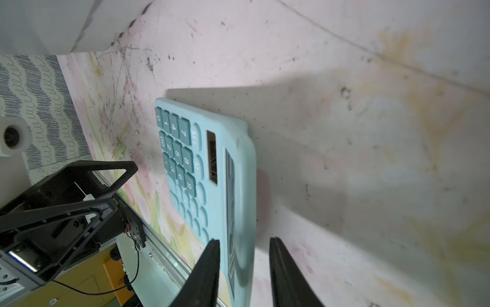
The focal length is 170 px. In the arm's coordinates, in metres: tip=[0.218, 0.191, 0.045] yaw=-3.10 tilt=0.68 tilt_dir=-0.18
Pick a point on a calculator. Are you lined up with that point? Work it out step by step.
Calculator: at (206, 144)
Spot straight below the gripper: (243, 248)
Offset right in the picture ≈ -0.036 m
Offset up in the picture ≈ 0.047 m
Picture right, in the arm's axes = (cos(yaw), sin(yaw)) = (cos(-3.10), sin(-3.10)) = (-0.999, -0.042)
Picture up, in the arm's axes = (-sin(yaw), cos(yaw)) = (0.042, -0.999)
Move = offset right × picture right + offset up × picture up = -0.036 × (-0.999, -0.042) + 0.047 × (0.042, -0.999) = (0.038, -0.045) m
New position = tip + move = (0.218, 0.191) + (0.038, -0.045) = (0.256, 0.146) m
Distance to move = √(0.038² + (-0.045)²) = 0.059 m
Lined up (within 0.02 m)? 0.059 ≥ 0.02, so no
